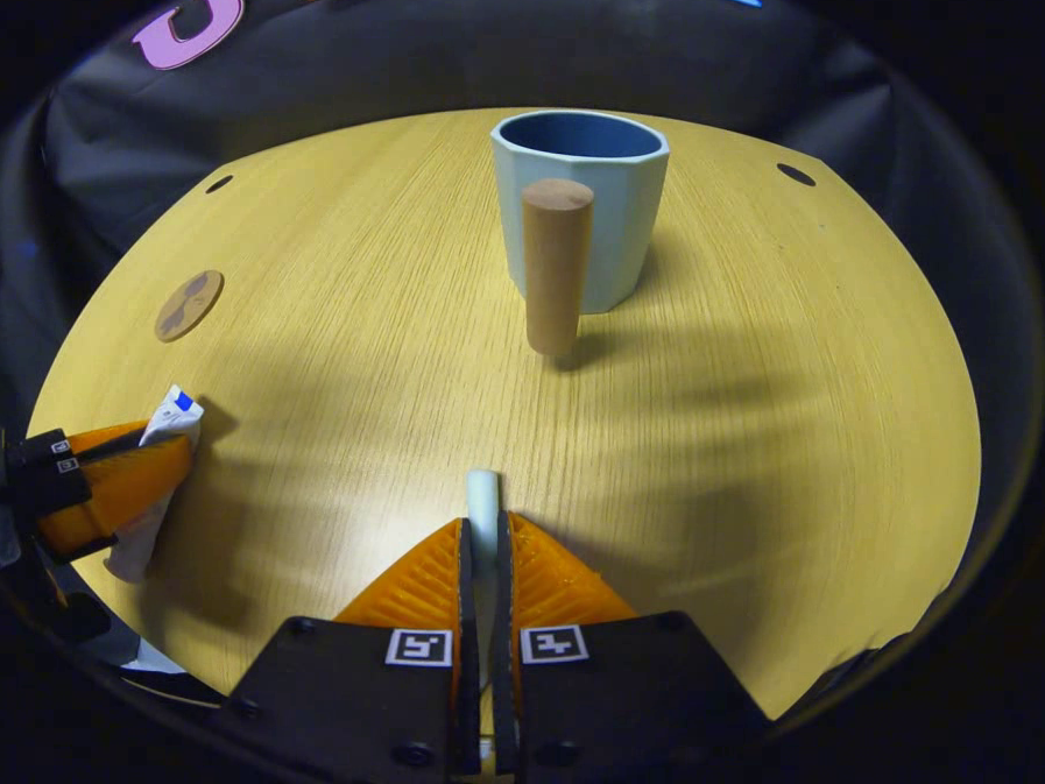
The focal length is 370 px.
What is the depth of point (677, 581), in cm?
12.0
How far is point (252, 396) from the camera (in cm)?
19.9
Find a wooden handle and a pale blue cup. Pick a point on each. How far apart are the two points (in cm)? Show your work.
Wooden handle: at (557, 199), depth ≈ 9.9 cm
Pale blue cup: at (588, 147), depth ≈ 15.9 cm
Difference in the image plane ≈ 8.6 cm
Depth difference = 15.9 − 9.9 = 6.0 cm
Straight-line distance = √(difference in the image plane² + depth difference²) = √(8.6² + 6.0²) = 10.5 cm
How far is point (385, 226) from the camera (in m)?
0.266
